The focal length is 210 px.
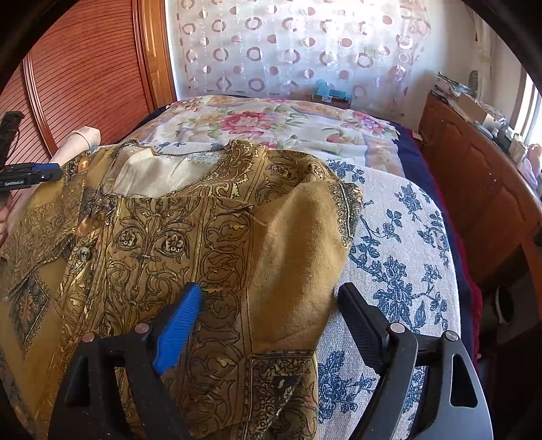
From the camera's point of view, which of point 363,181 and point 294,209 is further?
point 363,181

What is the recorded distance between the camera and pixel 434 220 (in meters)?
0.146

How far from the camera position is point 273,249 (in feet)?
0.348

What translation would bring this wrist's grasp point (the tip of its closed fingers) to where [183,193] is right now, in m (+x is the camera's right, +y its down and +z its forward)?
(-0.070, -0.067, 0.029)

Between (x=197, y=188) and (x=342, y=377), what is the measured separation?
16.6 centimetres

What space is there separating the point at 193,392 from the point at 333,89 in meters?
1.901

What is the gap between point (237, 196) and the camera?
15.5 centimetres

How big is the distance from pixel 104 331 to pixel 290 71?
190.8 centimetres

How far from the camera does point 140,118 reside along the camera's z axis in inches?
35.35

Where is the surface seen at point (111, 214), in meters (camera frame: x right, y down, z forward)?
(-0.135, -0.014, 0.143)

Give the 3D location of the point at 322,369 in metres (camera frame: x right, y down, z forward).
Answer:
(0.027, 0.071, 0.088)

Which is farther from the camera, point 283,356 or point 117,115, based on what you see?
point 117,115

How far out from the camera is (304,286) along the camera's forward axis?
0.304 ft

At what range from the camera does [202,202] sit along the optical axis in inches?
5.80

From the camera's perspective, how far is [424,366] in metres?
0.080

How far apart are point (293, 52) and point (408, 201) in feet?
5.805

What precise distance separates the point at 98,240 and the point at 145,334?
0.112m

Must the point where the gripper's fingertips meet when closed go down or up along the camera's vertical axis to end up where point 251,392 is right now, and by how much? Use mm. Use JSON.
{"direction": "down", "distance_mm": 35}

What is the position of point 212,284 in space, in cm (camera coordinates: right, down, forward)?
(-3.2, 3.0, 11.5)

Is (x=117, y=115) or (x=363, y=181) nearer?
(x=363, y=181)

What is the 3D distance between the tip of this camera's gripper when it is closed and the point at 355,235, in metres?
0.070

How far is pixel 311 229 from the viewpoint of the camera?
108mm

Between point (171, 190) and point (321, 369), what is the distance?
172 millimetres

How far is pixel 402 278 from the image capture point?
0.117 metres

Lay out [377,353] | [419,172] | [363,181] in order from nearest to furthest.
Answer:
[377,353] → [363,181] → [419,172]

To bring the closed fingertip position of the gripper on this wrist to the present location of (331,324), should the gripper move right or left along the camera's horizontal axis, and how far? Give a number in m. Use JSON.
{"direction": "right", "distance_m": 0.033}

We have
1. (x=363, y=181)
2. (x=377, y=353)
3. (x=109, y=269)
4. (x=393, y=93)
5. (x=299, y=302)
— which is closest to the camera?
(x=377, y=353)
